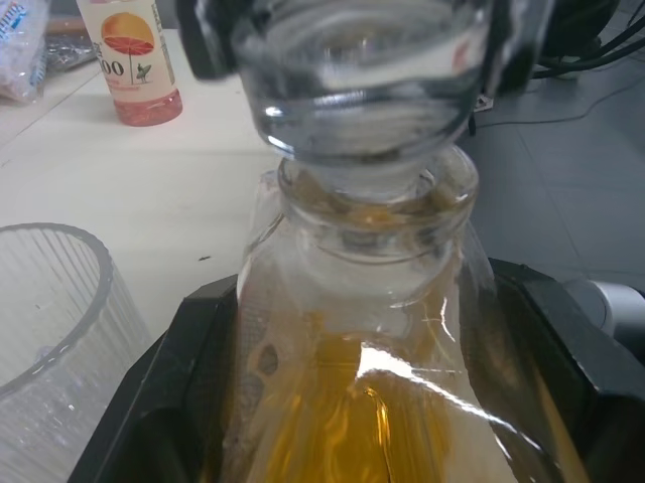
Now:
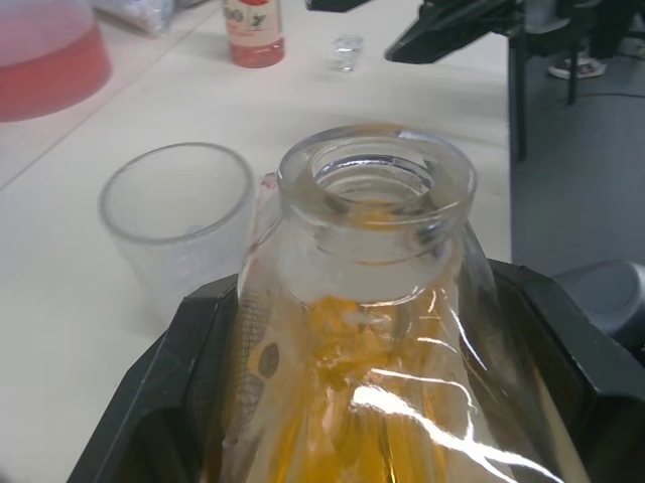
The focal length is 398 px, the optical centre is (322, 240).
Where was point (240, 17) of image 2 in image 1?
[121, 70]
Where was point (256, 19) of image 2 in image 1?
[141, 70]
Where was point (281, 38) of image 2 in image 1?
[176, 90]
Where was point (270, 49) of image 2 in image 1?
[164, 103]
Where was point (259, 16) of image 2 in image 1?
[144, 67]
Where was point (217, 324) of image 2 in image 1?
on the gripper
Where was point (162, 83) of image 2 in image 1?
[32, 153]
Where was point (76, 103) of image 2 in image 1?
out of view
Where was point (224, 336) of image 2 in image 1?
on the gripper
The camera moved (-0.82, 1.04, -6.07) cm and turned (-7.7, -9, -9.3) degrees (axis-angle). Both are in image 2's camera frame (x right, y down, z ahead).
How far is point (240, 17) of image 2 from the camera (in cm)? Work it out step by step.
In image 1: (121, 70)
Lens distortion: small
Without the rotation = (121, 70) rotated by (7.7, 9, 9.3) degrees = (217, -11)
Shift in y = -11 − 17 = -28 px
Pixels from centre = -11 − 240 = -251 px
Depth = (focal length × move down − pixels from centre × move ahead) ÷ shift = (398 × 1.04 − (-251) × (-6.07)) ÷ (-28) = (413.92 − 1523.57) ÷ (-28) = -1109.65 ÷ (-28) = 39.6 cm
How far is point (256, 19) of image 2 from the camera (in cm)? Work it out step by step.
In image 1: (141, 70)
Lens distortion: small
Without the rotation = (141, 70) rotated by (7.7, 9, 9.3) degrees = (236, -9)
Shift in y = -9 − 19 = -28 px
Pixels from centre = -9 − 240 = -249 px
Depth = (focal length × move down − pixels from centre × move ahead) ÷ shift = (398 × 1.04 − (-249) × (-6.07)) ÷ (-28) = (413.92 − 1511.43) ÷ (-28) = -1097.51 ÷ (-28) = 39.2 cm
